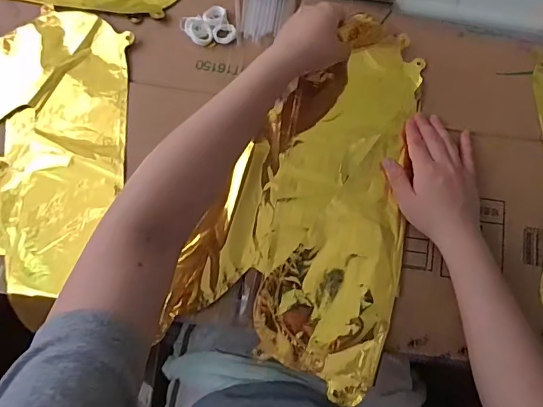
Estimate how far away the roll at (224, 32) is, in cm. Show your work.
Edge pixels: (212, 34), (237, 34)
True size ≈ 2.9 cm
Size in pixels = 237 - 212 = 25 px
Focal length ≈ 420 px
Distance from the camera = focal length · true size / size in pixels = 420 · 2.9 / 25 = 48.7 cm
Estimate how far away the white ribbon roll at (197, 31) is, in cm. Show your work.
Edge pixels: (186, 17), (210, 44)
True size ≈ 4.2 cm
Size in pixels = √((210 - 186)² + (44 - 17)²) = 36 px
Distance from the camera = focal length · true size / size in pixels = 420 · 4.2 / 36 = 49.0 cm
